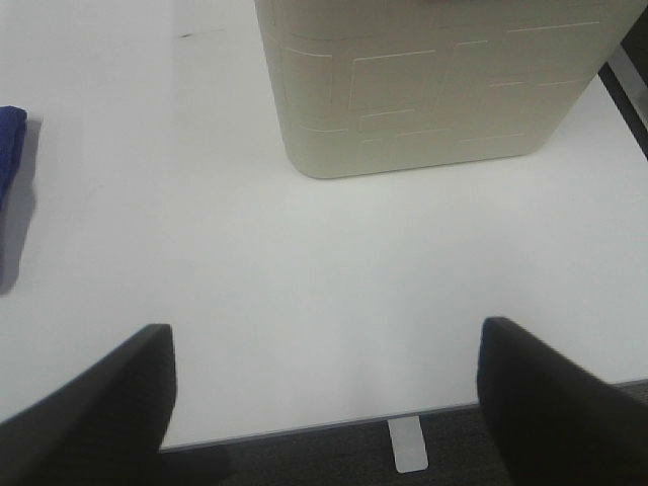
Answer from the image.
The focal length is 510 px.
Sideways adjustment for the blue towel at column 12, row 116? The horizontal offset in the image from the tool tip to the blue towel at column 12, row 116 is 23 cm to the left.
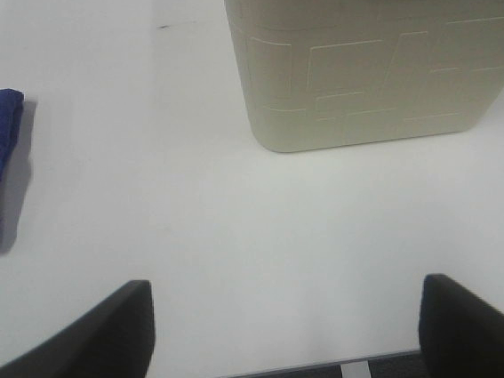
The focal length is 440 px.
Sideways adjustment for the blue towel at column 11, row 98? The horizontal offset in the image from the tool tip to the blue towel at column 11, row 98 is 23 cm to the left.
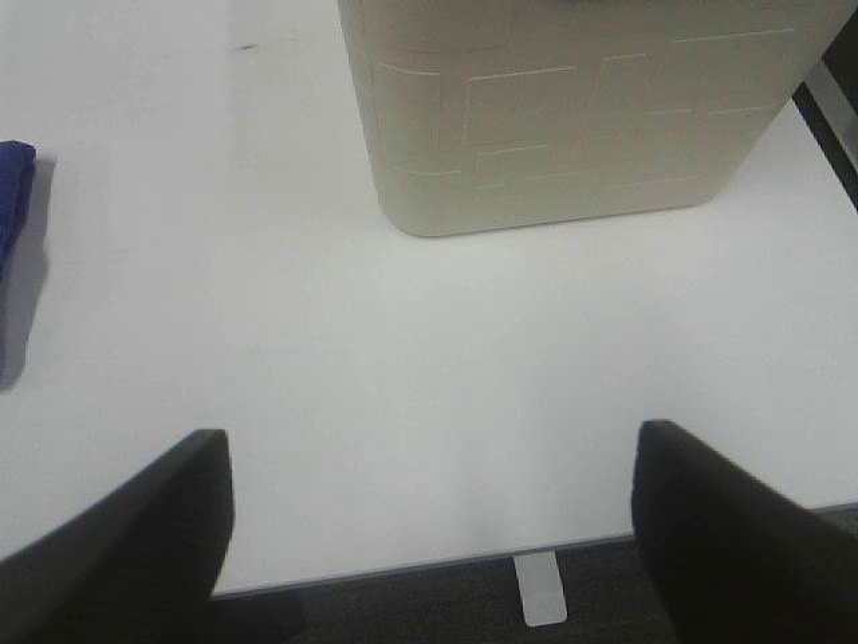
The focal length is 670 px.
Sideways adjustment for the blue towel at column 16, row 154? The horizontal offset in the image from the tool tip to the blue towel at column 16, row 154 is 23 cm to the left.
